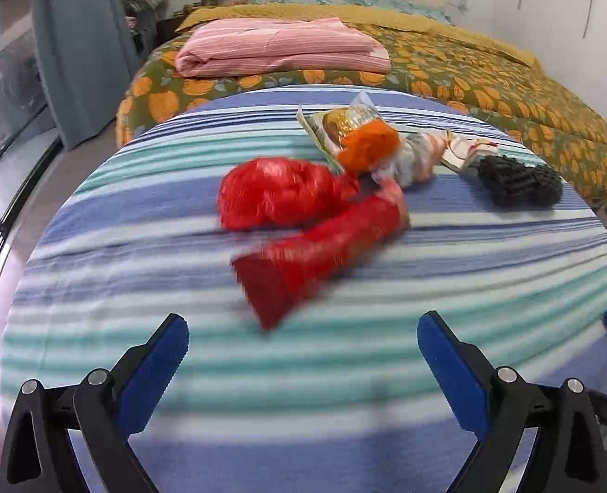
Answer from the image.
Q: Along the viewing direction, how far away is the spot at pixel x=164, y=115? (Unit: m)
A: about 0.340 m
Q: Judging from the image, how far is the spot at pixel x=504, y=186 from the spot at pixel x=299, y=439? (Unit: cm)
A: about 25.1 cm
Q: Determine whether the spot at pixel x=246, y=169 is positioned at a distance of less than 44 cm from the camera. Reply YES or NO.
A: YES
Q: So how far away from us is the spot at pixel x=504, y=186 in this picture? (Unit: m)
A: about 0.205 m
